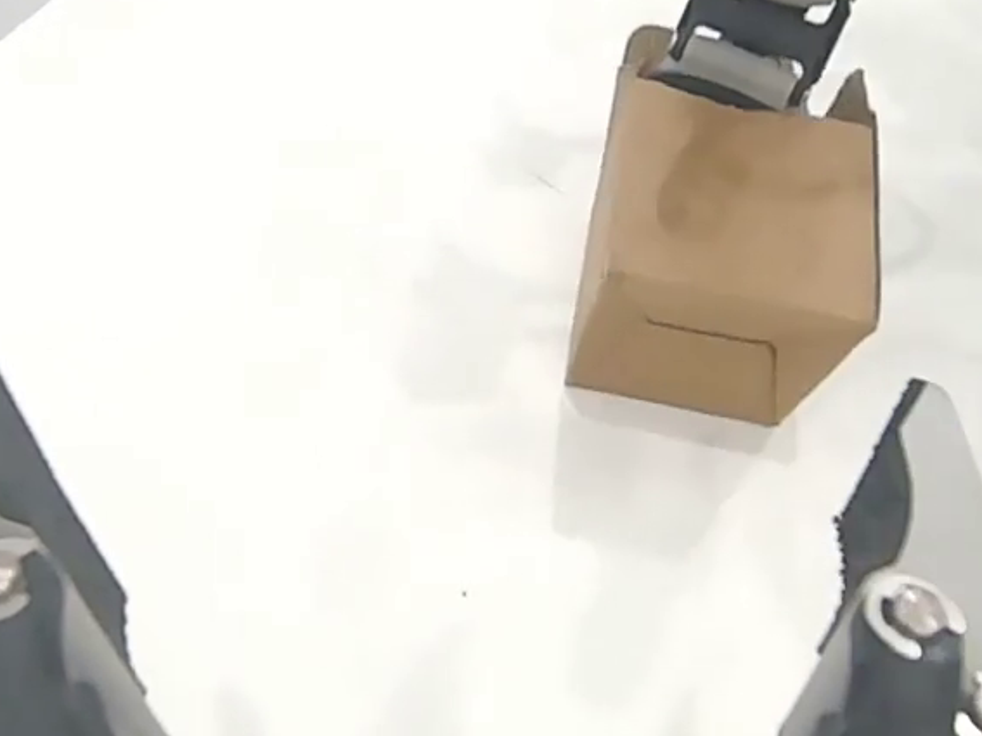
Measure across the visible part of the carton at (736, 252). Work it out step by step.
Physical span: about 10.6 cm
Opposite edges: (706, 413), (763, 112)
Apparent span = sqrt((763 - 706)^2 + (413 - 112)^2) = 306 px
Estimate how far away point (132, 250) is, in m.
0.33
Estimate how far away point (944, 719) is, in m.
0.07
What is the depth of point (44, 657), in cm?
6.9
